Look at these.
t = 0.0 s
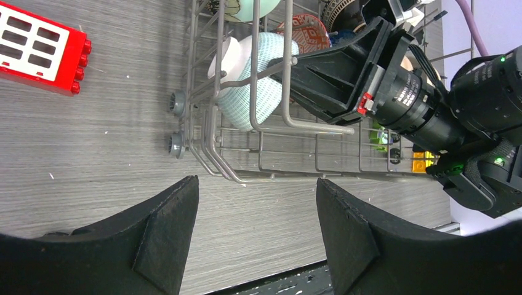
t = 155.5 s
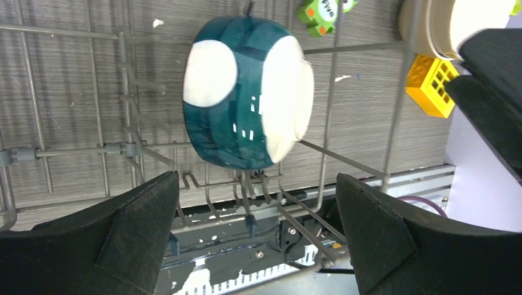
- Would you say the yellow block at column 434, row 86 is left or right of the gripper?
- right
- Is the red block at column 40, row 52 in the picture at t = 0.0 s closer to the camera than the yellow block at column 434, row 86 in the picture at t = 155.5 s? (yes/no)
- yes
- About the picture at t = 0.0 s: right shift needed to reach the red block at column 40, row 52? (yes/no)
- no
